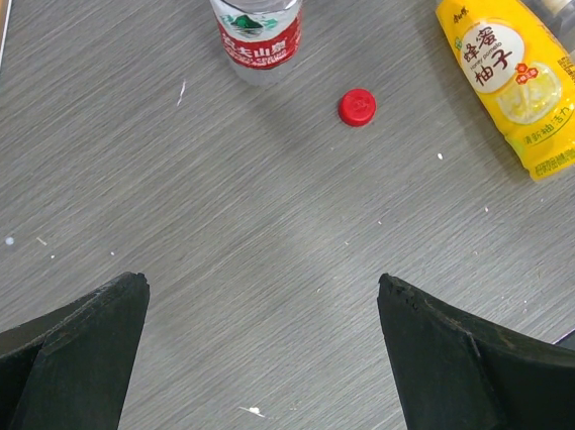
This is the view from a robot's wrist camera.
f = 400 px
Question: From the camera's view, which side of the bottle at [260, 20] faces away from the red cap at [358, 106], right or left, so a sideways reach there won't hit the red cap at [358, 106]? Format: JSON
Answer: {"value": "left"}

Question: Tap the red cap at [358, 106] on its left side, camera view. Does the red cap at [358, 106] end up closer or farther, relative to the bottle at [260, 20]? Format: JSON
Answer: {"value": "farther"}

